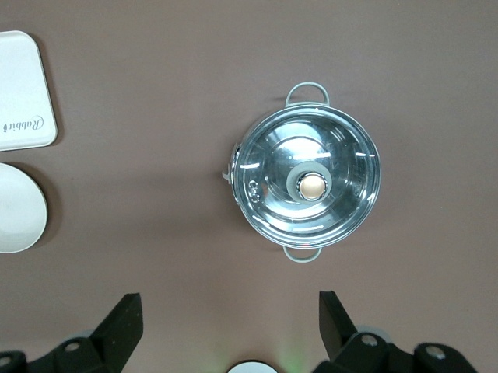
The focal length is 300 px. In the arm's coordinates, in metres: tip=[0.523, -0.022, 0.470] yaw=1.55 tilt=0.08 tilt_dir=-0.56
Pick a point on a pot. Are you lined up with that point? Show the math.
Pot: at (303, 175)
Spot straight below the gripper: (251, 182)
Offset right in the image: about 0.080 m
Offset up in the image: about 0.023 m
Image right, in the arm's axes = (cos(yaw), sin(yaw)) = (cos(1.55), sin(1.55)) = (0.021, 1.000)
Image up, in the arm's axes = (-sin(yaw), cos(yaw)) = (-1.000, 0.021)
Move = offset right * image right + offset up * image up = 0.080 * (0.021, 1.000) + 0.023 * (-1.000, 0.021) = (-0.021, 0.080) m
New position = tip + move = (0.523, -0.022) + (-0.021, 0.080) = (0.502, 0.058) m
Distance to move = sqrt((-0.021)^2 + 0.080^2) = 0.083 m
Lined up (within 0.02 m)? 0.083 >= 0.02, so no
